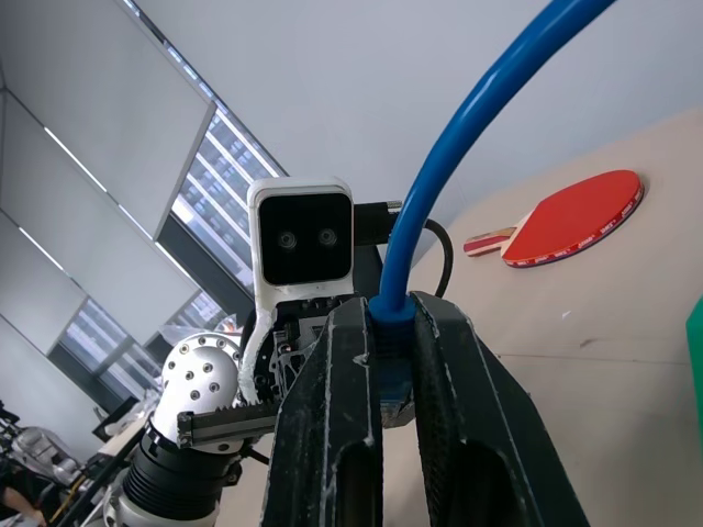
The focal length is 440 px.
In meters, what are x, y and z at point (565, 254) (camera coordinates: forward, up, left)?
(0.412, 0.009, -0.210)

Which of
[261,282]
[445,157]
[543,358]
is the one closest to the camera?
[445,157]

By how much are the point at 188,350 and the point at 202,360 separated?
0.038 ft

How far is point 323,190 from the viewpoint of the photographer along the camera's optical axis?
0.19 meters

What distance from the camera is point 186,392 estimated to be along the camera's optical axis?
0.25 meters

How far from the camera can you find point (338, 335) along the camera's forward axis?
0.247 feet

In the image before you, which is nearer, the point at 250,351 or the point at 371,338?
the point at 371,338

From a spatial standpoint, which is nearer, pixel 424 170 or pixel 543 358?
pixel 424 170

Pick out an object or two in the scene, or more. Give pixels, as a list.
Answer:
- blue cable (443, 157)

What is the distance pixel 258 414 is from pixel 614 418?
0.19 meters

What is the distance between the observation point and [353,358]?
70 mm

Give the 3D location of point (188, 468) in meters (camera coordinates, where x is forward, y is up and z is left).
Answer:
(0.249, -0.119, 0.091)

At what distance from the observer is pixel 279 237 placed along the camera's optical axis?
0.19 m

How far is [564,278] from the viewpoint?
388mm

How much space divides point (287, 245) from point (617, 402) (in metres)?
0.21

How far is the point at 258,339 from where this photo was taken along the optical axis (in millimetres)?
194

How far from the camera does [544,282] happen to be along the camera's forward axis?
40.5cm

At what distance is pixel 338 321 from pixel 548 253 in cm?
40.2
